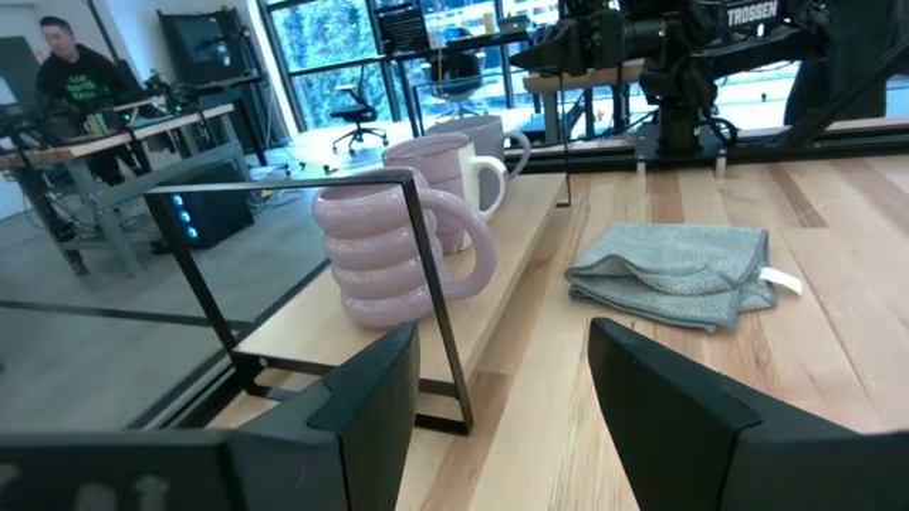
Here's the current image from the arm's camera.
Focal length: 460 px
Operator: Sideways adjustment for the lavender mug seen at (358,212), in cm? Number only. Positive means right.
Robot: -7.8
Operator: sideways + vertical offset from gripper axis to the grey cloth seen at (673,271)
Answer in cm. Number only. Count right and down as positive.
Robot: 17.8, 9.2
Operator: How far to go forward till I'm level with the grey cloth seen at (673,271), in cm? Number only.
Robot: 28.0
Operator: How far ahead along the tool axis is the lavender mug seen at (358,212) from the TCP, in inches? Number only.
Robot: 7.9
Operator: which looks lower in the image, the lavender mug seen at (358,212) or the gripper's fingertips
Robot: the gripper's fingertips
